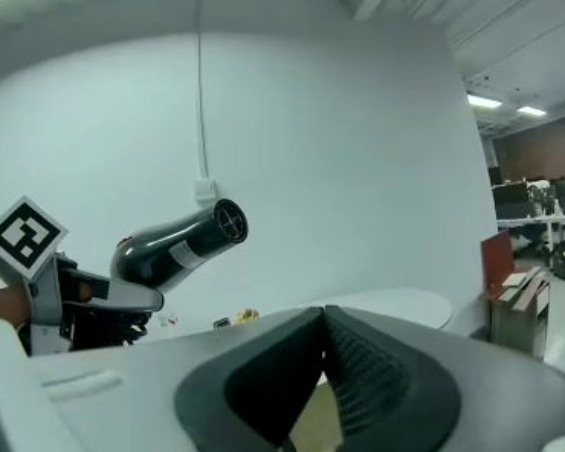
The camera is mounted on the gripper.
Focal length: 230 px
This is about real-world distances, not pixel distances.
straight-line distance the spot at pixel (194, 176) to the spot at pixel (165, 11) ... 39.2 inches
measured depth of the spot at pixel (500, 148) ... 158.0 inches
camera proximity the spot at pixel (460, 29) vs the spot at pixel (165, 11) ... the spot at pixel (165, 11)
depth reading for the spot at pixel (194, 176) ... 39.3 inches
